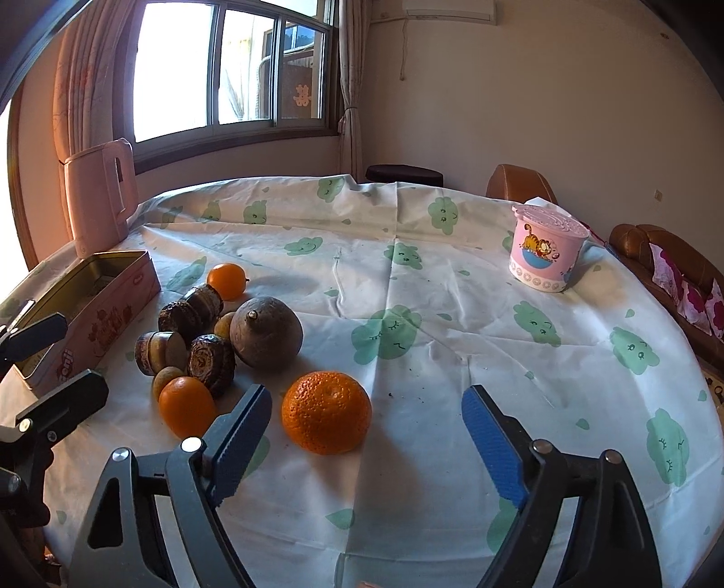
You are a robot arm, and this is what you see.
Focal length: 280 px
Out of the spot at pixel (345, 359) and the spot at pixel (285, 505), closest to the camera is the spot at pixel (285, 505).
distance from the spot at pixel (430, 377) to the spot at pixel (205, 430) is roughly 0.145 m
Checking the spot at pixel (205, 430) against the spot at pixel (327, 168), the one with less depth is the spot at pixel (205, 430).
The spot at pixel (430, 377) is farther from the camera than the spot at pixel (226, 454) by 0.110 m.
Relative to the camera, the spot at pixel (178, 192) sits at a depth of 0.424 m.
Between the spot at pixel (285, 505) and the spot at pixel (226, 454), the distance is 0.063 m.
